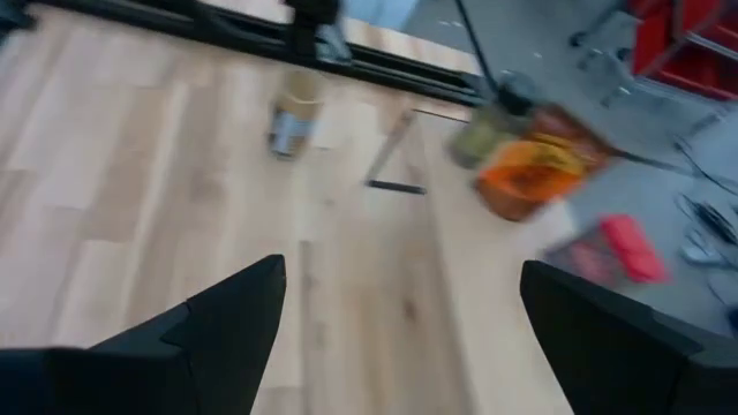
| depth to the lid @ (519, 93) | 344 millimetres |
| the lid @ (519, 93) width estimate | 39 millimetres |
